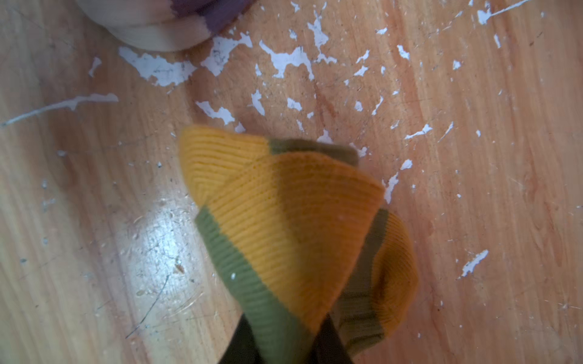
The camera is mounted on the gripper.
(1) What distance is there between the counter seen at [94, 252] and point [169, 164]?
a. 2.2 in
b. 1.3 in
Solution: a
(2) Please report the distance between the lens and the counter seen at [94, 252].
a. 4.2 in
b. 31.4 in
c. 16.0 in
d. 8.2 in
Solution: a
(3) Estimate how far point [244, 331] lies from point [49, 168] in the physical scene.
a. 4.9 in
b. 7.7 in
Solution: a
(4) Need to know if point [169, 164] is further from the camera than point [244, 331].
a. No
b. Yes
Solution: b
